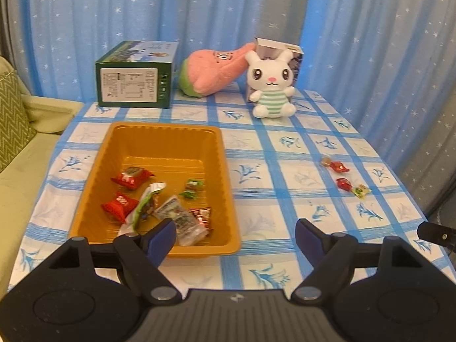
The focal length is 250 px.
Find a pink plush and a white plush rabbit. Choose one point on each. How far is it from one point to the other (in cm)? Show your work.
Pink plush: at (207, 70), depth ≈ 63.8 cm
White plush rabbit: at (269, 76), depth ≈ 60.3 cm
Offset in the image plane ≈ 16.7 cm
Depth offset = 63.8 − 60.3 = 3.5 cm
Distance = √(offset in the image plane² + depth offset²) = √(16.7² + 3.5²) = 17.1 cm
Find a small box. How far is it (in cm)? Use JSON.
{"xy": [135, 72], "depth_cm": 54.6}
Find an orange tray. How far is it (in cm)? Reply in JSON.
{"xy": [177, 154], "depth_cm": 47.6}
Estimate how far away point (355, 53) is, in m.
0.78
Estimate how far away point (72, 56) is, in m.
0.91
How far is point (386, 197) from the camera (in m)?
0.49
